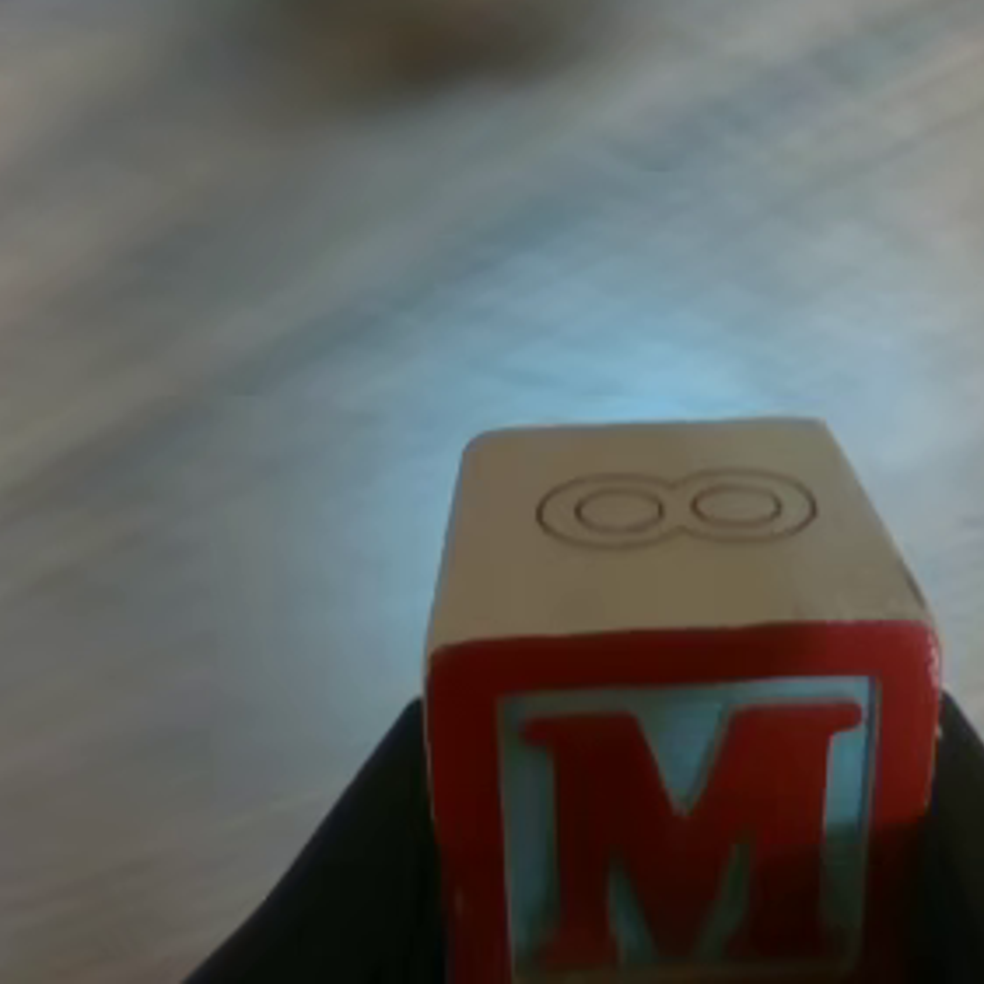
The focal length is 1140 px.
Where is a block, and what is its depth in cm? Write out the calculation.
Position in the image: (684, 639)
Edges: (429, 703), (940, 699)
Apparent span = sqrt((940 - 429)^2 + (703 - 699)^2) = 511 px
Actual span ≈ 3.1 cm
Depth = focal length * actual span / apparent span = 1140 * 3.1 / 511 = 6.9 cm
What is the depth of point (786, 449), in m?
0.096
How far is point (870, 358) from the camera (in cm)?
16.7
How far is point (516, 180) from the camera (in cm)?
14.7
